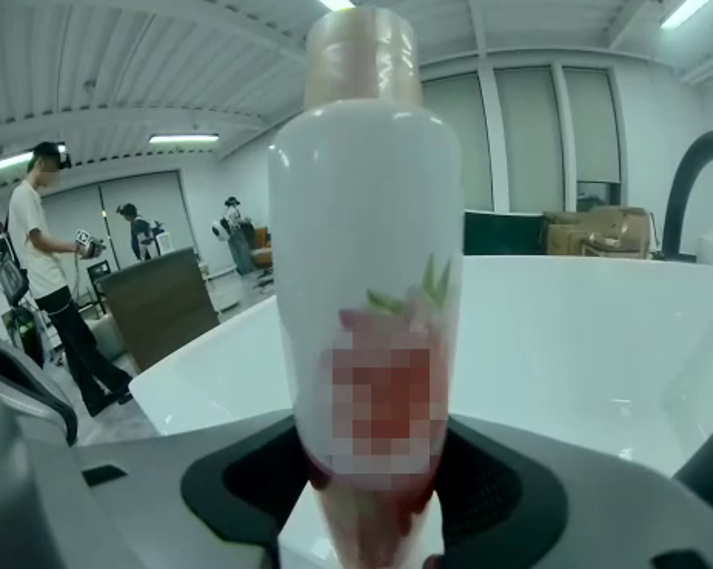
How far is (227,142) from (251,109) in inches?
58.10

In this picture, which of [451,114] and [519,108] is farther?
[451,114]

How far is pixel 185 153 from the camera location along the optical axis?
4.336 m

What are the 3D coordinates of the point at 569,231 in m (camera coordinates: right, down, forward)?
(1.731, -0.468, 1.465)

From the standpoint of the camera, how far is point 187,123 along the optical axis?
3.014 m

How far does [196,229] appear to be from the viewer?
4.884 m

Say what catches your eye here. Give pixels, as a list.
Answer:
- person (43, 271)
- bottle (365, 294)

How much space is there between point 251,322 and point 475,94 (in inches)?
150.29

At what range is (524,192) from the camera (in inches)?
102.61

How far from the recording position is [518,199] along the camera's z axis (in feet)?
8.775

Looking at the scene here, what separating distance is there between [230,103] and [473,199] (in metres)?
4.087

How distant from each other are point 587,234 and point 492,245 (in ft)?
3.918

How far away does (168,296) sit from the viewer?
3.200 ft

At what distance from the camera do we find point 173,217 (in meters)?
4.478

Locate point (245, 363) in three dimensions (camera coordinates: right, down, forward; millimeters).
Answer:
(-192, 133, 371)

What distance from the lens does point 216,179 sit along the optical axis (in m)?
5.034

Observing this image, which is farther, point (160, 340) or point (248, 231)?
point (248, 231)

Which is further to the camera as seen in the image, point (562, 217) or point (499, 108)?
point (499, 108)
